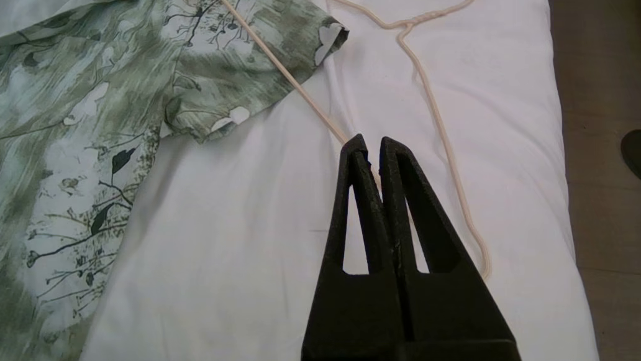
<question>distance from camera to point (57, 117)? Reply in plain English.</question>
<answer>I'd estimate 322 millimeters.</answer>
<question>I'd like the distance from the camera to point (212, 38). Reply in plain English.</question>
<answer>It's 347 millimeters away.</answer>
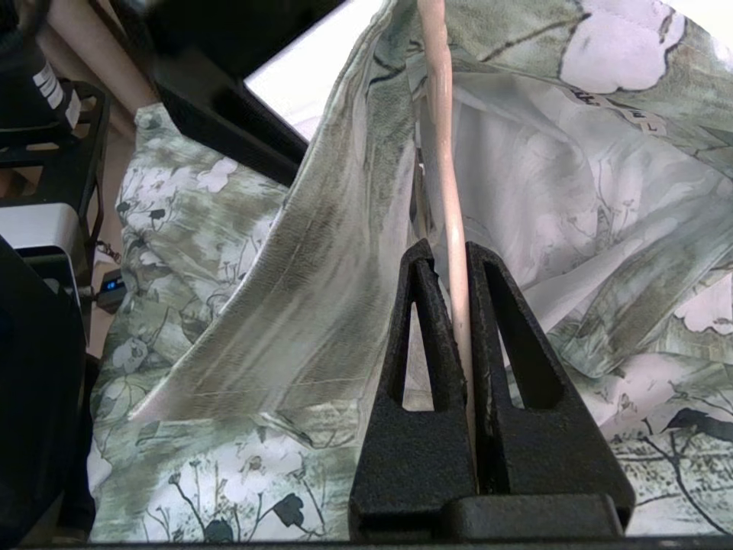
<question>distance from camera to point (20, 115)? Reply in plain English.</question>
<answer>I'd estimate 538 millimeters.</answer>
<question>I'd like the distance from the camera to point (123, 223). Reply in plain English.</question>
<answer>It's 494 millimeters away.</answer>
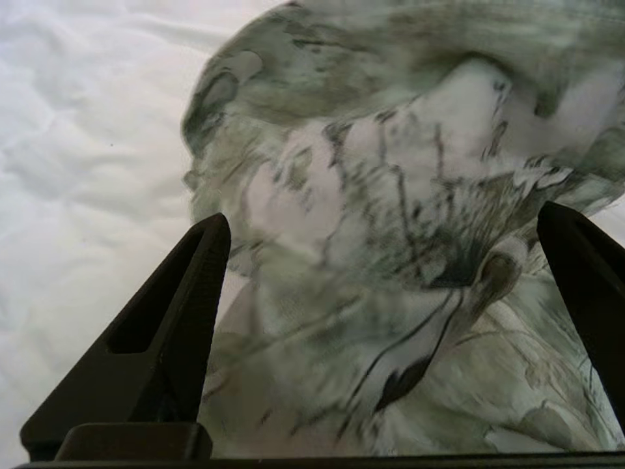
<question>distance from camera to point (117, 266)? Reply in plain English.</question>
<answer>I'd estimate 305 millimeters.</answer>
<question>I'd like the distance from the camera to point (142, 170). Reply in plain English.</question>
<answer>It's 340 millimeters away.</answer>
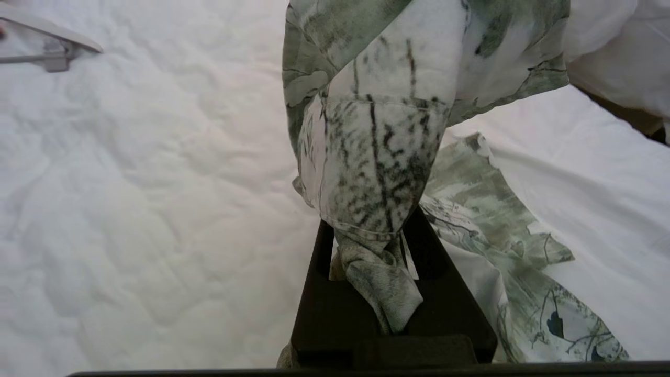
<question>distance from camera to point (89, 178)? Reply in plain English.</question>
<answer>I'd estimate 411 millimeters.</answer>
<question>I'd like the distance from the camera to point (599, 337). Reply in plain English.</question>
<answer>It's 261 millimeters away.</answer>
